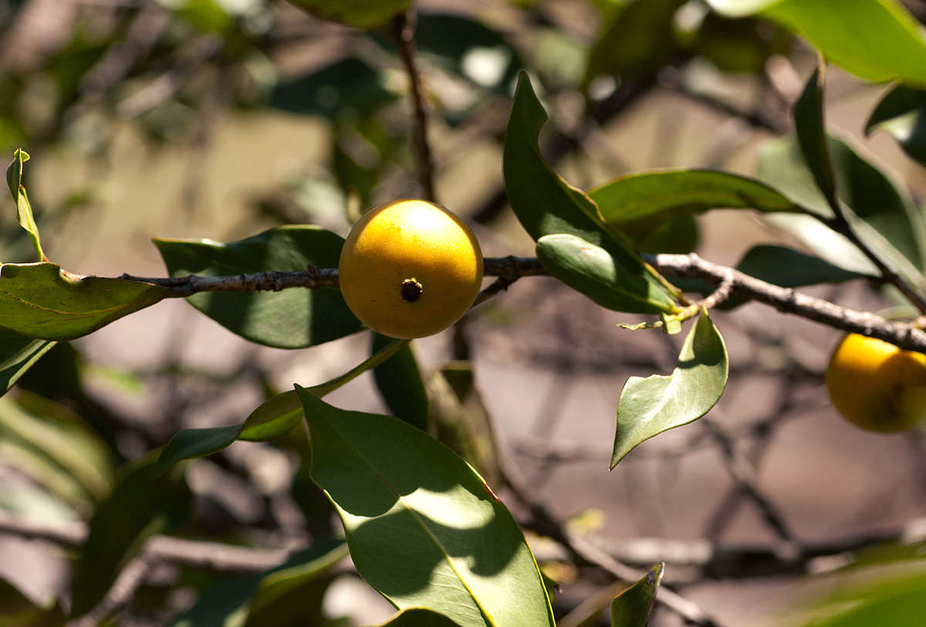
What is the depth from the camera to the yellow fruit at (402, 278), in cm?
41.5
